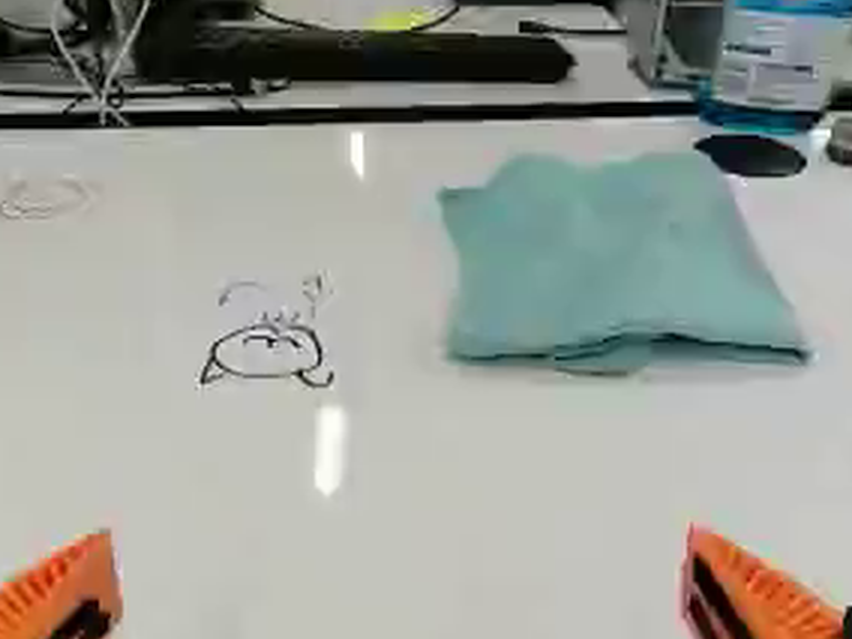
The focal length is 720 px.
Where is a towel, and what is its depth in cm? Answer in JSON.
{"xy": [610, 262], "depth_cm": 41.8}
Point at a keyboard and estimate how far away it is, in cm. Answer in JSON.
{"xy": [382, 58], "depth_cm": 72.5}
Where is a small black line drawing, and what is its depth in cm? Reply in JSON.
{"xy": [268, 349], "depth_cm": 39.3}
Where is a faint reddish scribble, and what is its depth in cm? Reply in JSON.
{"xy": [46, 202], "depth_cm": 54.1}
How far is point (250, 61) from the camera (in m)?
0.722
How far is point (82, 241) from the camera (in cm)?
49.4
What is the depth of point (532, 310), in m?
0.401
